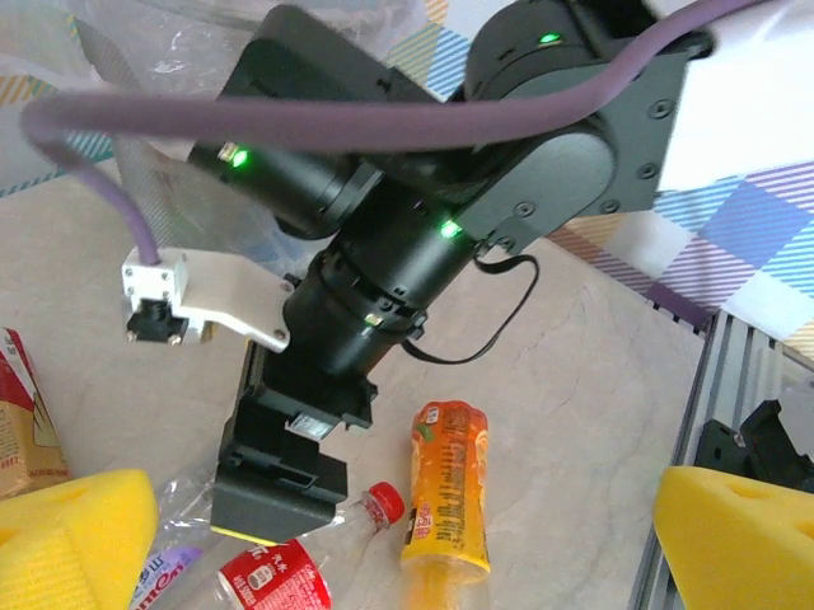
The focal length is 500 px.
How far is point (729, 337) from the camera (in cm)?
65.0
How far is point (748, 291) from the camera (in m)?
0.656
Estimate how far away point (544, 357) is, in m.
0.548
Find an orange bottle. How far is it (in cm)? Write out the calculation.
Position in the image: (448, 488)
Edges: (411, 505), (485, 505)
Size in the image = 485 - 411 = 74 px
Actual size ~ 5.4 cm
Distance from the camera = focal length * actual size / size in the image = 500 * 5.4 / 74 = 36.5 cm
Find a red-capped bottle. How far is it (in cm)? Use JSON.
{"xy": [274, 583], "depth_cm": 29.2}
